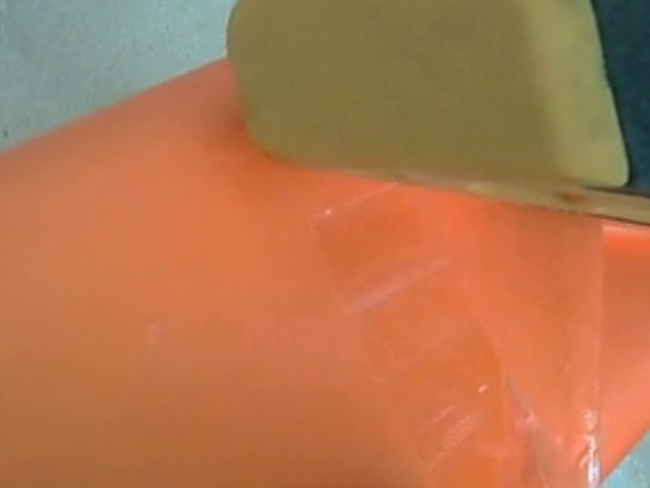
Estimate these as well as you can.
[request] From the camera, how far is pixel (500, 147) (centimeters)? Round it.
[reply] 7
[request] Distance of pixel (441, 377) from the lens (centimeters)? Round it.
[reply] 10
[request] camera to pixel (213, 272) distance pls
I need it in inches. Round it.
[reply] 3
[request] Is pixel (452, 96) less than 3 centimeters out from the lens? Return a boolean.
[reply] False
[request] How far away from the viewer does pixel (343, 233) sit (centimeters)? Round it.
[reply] 9
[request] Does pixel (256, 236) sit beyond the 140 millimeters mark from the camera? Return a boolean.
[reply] False
